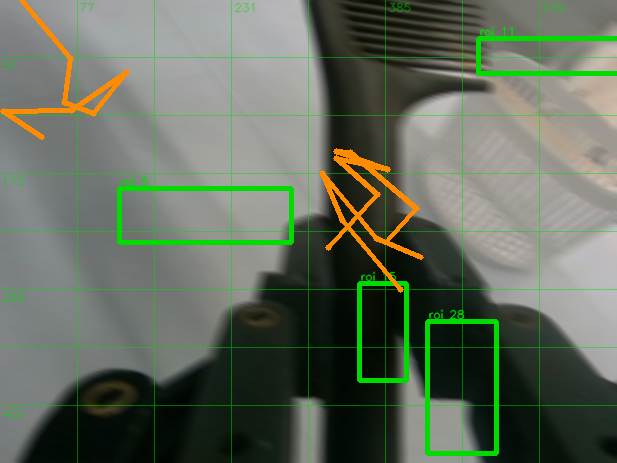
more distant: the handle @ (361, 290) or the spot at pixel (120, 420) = handle @ (361, 290)
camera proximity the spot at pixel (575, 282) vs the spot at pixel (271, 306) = spot at pixel (271, 306)
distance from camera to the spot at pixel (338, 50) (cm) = 8
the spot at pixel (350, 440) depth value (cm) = 9
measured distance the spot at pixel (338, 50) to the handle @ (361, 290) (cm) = 5
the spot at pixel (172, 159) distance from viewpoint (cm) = 26
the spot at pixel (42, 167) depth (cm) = 23
